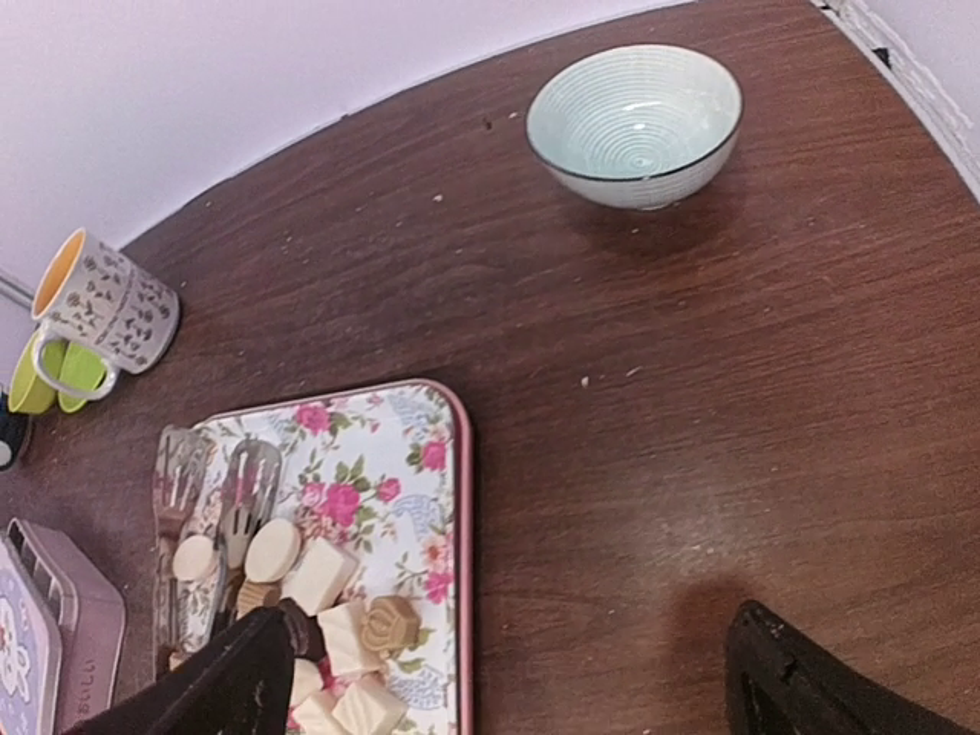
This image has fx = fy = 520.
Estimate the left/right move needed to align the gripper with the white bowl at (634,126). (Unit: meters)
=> My estimate is 0.075 m right.
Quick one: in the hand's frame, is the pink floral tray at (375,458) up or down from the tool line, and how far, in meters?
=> You'd move 0.064 m down.
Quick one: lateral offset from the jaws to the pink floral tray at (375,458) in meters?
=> 0.065 m left.
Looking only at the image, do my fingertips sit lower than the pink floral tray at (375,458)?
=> Yes.
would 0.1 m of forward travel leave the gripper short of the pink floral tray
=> Yes
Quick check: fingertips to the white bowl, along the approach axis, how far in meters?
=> 0.236 m ahead.
